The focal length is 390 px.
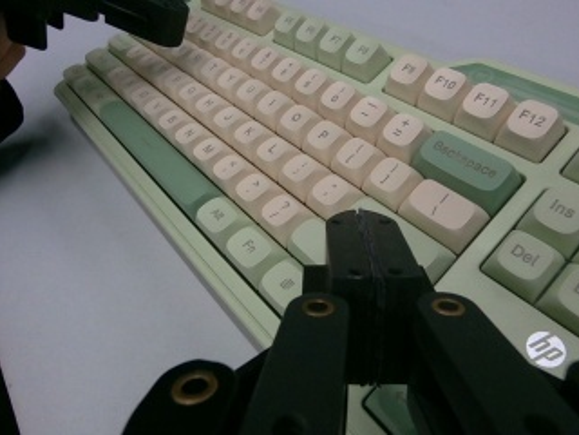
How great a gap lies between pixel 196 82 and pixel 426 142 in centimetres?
13.8

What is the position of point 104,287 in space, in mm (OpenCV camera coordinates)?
(-90, 34, 200)

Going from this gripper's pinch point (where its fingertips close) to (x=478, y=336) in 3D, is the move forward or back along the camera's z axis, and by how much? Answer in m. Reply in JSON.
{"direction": "back", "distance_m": 0.052}

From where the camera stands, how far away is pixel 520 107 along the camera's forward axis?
13.5 centimetres

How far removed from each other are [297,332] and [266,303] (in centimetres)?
8.0

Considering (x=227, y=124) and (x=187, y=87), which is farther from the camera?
(x=187, y=87)

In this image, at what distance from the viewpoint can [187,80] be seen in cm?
22.9

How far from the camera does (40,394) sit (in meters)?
0.177

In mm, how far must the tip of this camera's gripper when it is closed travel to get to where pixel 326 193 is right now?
44

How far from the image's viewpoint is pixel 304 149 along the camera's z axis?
0.571 feet

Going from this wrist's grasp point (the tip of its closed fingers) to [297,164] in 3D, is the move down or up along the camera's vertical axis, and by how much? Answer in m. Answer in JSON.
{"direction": "up", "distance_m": 0.029}

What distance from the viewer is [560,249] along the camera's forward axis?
113 mm

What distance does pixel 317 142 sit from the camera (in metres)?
0.169

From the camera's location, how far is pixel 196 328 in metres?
0.171

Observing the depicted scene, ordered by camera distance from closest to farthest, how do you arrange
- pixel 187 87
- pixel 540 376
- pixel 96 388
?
pixel 540 376 < pixel 96 388 < pixel 187 87

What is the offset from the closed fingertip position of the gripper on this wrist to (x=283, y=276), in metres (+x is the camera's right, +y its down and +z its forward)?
(-0.021, 0.014, 0.028)

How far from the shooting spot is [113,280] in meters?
0.201

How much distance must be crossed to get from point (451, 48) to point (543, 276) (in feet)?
0.536

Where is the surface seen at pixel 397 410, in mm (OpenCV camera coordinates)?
(30, 53, 106)

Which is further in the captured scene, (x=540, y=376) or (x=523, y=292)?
(x=523, y=292)

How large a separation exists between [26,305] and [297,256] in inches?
6.03

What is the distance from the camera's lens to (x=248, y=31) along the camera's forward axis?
0.241 metres

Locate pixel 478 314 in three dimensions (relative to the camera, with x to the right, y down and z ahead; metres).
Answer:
(0.032, 0.017, 0.065)

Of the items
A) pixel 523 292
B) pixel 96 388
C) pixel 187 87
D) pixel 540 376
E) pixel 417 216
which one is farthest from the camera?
pixel 187 87

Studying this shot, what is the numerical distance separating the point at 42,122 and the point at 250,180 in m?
0.229

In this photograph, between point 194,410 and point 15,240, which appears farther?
point 15,240
